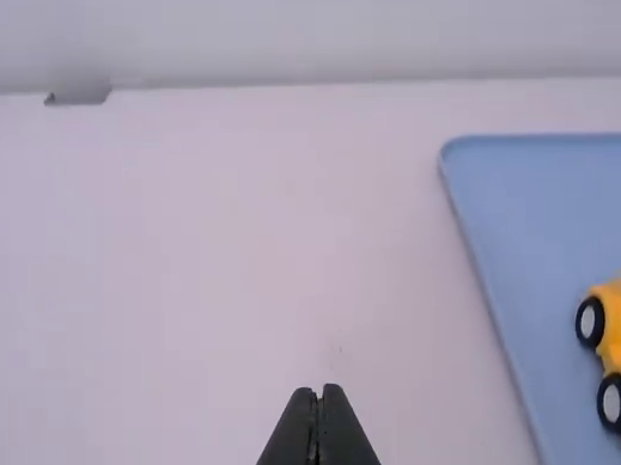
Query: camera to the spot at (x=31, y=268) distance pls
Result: 320 millimeters
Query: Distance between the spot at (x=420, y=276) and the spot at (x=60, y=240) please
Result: 256 millimeters
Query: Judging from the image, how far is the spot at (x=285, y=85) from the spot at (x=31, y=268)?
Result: 314 millimeters
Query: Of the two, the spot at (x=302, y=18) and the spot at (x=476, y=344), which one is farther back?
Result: the spot at (x=302, y=18)
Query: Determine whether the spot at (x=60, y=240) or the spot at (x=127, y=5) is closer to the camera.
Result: the spot at (x=60, y=240)
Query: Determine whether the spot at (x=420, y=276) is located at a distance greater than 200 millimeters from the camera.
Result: yes
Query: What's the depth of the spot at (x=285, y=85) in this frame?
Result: 515 millimeters
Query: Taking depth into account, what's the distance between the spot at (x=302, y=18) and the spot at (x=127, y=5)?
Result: 182 millimeters
